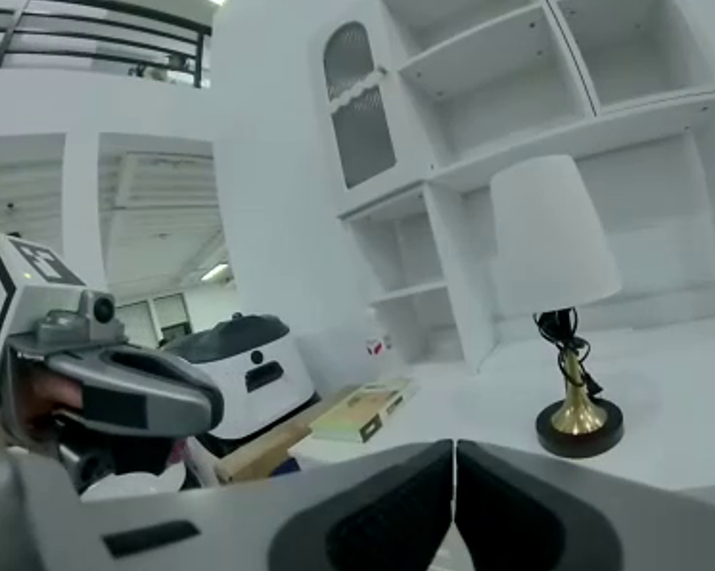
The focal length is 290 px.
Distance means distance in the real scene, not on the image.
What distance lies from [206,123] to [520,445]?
103.90 inches

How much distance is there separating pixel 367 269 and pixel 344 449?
20.49 inches

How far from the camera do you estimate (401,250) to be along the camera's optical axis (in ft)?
3.397

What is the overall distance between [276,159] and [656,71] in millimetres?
1609

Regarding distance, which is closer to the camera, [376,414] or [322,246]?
[376,414]

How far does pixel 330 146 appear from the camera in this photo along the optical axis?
87.3 cm

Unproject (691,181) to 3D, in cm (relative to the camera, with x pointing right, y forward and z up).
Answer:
(82.7, 40.6, 30.2)

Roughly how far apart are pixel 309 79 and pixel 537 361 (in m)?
1.529

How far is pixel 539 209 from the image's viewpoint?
276 mm

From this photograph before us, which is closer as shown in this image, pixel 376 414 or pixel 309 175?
pixel 376 414

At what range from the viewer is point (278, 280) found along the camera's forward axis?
1.614 meters

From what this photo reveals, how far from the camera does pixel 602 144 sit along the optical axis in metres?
0.513

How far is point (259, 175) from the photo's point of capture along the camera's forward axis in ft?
5.332

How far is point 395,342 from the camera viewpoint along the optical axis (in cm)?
88.6

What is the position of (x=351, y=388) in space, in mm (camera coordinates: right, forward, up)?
(-38, 1245, -442)

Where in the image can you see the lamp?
(560, 313)

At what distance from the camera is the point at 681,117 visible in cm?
32.2

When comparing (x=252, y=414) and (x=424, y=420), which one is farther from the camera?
(x=252, y=414)
